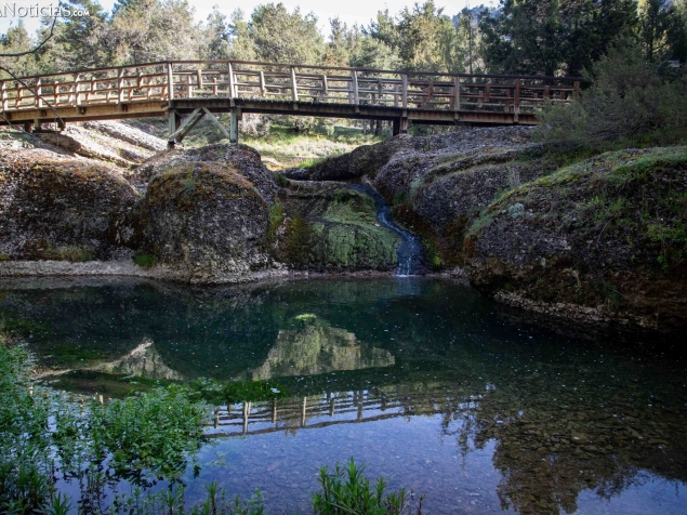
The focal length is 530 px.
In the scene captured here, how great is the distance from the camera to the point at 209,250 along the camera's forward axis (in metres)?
15.1

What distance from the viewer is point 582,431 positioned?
627 cm

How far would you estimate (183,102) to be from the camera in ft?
78.7

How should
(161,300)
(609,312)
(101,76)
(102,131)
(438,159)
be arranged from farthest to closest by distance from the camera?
(101,76)
(102,131)
(438,159)
(161,300)
(609,312)

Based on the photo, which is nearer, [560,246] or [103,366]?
[103,366]

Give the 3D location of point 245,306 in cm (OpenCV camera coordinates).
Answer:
(-237, 118, 1270)

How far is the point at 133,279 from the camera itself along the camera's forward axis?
15.3 metres

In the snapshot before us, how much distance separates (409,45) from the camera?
45549mm

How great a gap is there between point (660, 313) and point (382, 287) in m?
6.75

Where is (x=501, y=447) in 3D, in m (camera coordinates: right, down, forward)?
(1.74, 2.10, 5.91)

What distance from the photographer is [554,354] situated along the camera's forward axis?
9174 mm

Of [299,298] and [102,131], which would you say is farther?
[102,131]

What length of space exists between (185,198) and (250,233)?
2.12m

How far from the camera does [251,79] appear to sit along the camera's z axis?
48.6m

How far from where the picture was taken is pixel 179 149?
21.3 metres

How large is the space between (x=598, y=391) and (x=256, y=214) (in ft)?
36.5

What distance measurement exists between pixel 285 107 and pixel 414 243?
10345 millimetres

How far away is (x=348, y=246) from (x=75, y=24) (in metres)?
40.1

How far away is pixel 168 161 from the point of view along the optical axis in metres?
19.7

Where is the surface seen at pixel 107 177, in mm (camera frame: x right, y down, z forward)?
(-7524, -2536, 16719)

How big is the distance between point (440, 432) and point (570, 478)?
4.88ft

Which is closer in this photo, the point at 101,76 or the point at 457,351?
the point at 457,351

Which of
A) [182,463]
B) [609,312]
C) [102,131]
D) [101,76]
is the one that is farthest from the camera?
[101,76]
